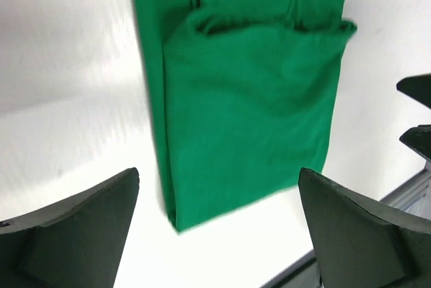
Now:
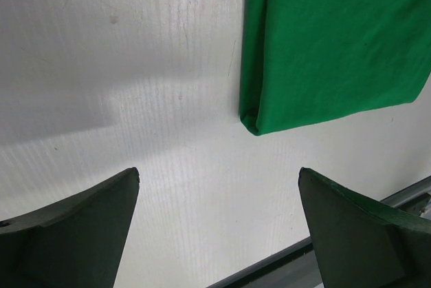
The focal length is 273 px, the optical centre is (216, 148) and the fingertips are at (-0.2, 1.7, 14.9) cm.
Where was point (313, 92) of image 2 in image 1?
[222, 192]
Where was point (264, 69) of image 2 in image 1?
[175, 189]
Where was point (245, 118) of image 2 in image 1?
[170, 219]
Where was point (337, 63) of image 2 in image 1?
[239, 168]
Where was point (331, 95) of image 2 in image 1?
[239, 190]
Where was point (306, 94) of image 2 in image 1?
[216, 195]
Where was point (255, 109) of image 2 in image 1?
[174, 212]
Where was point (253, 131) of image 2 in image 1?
[176, 230]
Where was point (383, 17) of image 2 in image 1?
[270, 130]
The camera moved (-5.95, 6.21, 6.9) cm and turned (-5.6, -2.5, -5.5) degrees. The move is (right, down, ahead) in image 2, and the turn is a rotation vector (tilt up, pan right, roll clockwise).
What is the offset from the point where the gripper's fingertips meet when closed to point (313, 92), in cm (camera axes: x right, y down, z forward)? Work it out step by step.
In image 1: (222, 192)
Lens distortion: small
With the camera's turn undone = (222, 192) rotated by (5.6, 2.5, 5.5) degrees = (231, 166)
Disparity in x = 231 − 313 = -82 px
Pixels from centre = 231 − 216 = 15 px
Depth = (focal length × move right − pixels from centre × move ahead) / disparity = (273 × (-5.95) − 15 × 6.9) / (-82) = (-1624.35 − 103.5) / (-82) = -1727.85 / (-82) = 21.1 cm
Right of the camera ≈ 7.6 cm
Down from the camera ≈ -4.4 cm
From the fingertips = (right, down, depth) − fingertips = (7.6, -4.4, 21.1) − (-0.2, 1.7, 14.9) = (7.8, -6.1, 6.2) cm
Would the fingertips close on that exact spot? no
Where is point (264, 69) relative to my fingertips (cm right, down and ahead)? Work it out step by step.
In image 1: (175, 189)
Lens distortion: small
With the camera's turn undone = (175, 189) rotated by (5.6, 2.5, 5.5) degrees = (185, 158)
Disparity in y = 158 − 69 = 89 px
Pixels from centre = 158 − 148 = 10 px
Depth = (focal length × move down − pixels from centre × move ahead) / disparity = (273 × 6.21 − 10 × 6.9) / 89 = (1695.33 − 69) / 89 = 1626.33 / 89 = 18.3 cm
Right of the camera = (x − centre x) × depth / focal length = (264 − 216) × 18.3 / 273 = 3.2 cm
Down from the camera = (y − centre y) × depth / focal length = (69 − 148) × 18.3 / 273 = -5.3 cm
From the fingertips = (right, down, depth) − fingertips = (3.2, -5.3, 18.3) − (-0.2, 1.7, 14.9) = (3.4, -7.0, 3.4) cm
Would the fingertips close on that exact spot? no
